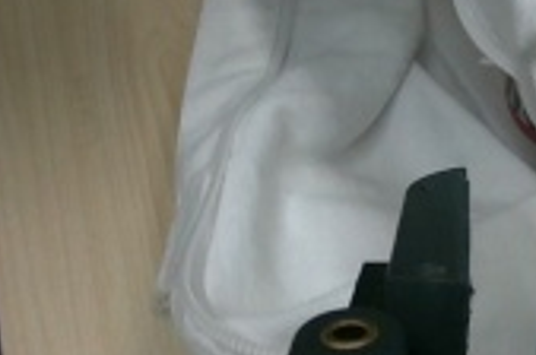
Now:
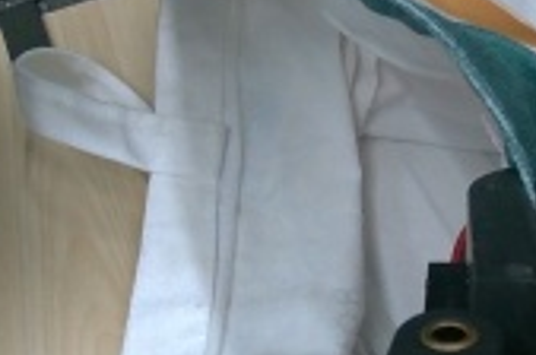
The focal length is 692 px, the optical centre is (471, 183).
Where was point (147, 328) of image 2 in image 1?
[219, 22]
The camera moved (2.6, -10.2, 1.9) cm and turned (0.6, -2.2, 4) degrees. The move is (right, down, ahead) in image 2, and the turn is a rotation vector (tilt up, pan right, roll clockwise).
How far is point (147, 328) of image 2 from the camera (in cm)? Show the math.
In image 1: (219, 22)
Lens distortion: small
Corrected for the turn = (219, 22) rotated by (-0.6, 2.2, -4) degrees = (239, 48)
Parallax in y = 48 − 328 = -280 px
Pixels from centre = 48 − 183 = -135 px
Depth = (focal length × move down − pixels from centre × move ahead) / parallax = (692 × (-10.2) − (-135) × 1.9) / (-280) = (-7058.4 − (-256.5)) / (-280) = -6801.9 / (-280) = 24.3 cm
